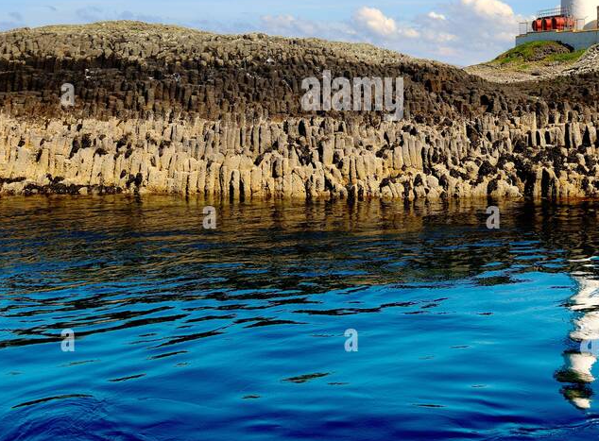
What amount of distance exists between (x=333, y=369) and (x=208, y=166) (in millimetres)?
24128

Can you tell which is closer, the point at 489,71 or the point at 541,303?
the point at 541,303

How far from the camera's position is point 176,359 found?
1387cm

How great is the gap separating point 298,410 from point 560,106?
1301 inches

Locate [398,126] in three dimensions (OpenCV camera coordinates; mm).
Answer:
(4374, -4177, 39754)

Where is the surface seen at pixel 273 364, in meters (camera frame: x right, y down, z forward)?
(-0.37, 2.10, 13.66)

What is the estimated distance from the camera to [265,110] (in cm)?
4147

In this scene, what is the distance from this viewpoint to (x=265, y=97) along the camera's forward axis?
42.7m

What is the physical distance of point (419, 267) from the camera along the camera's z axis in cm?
2145

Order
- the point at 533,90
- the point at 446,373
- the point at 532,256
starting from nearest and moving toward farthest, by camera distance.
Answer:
the point at 446,373, the point at 532,256, the point at 533,90

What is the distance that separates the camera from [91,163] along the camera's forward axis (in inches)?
1465

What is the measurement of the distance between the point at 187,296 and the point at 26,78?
101 ft

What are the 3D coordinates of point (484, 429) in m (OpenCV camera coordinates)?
(2.13, 2.39, 10.56)

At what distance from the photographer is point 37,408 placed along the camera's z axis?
1158cm

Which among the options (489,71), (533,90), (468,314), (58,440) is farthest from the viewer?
(489,71)

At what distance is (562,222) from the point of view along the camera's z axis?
28.2 metres

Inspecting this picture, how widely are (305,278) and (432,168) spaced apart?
53.9 feet

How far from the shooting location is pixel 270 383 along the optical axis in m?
12.7

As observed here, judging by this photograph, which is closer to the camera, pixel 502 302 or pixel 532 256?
pixel 502 302

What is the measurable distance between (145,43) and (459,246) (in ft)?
107

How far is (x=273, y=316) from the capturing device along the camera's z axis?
16700mm

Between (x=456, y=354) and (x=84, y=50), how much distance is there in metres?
39.7
